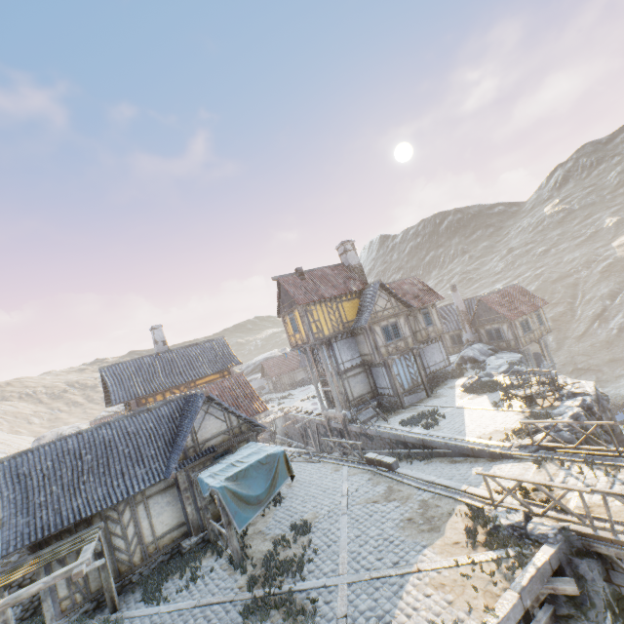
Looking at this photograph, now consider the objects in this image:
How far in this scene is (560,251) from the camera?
73.4 m

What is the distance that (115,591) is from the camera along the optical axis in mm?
11516

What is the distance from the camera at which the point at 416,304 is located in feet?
90.7

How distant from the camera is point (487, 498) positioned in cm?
1088

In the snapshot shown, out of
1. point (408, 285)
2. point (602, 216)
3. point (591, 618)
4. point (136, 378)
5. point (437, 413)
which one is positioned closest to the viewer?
point (591, 618)

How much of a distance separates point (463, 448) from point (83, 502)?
16710 mm

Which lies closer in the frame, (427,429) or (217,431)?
(217,431)

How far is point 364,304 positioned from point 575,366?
37223mm

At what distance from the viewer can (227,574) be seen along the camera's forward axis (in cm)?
1140

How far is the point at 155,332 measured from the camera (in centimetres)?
2684

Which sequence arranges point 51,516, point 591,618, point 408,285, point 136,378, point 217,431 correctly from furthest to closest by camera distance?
point 408,285
point 136,378
point 217,431
point 51,516
point 591,618

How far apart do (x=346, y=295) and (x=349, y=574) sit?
18.8 meters

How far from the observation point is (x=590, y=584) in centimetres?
789

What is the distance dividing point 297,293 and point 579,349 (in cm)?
4540

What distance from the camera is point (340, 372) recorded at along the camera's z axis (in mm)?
24844

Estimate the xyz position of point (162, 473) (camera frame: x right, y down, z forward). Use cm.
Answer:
(-669, 721, 1394)

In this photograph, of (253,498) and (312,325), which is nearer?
(253,498)

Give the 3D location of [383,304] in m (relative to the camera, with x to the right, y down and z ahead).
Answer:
(5.78, -0.59, 25.17)

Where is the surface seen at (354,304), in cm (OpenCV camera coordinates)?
(356, -61, 2622)

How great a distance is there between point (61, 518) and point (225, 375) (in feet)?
51.6

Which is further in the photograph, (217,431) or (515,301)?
(515,301)

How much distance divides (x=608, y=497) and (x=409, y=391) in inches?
609

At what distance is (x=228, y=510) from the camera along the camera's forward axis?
11.6 m
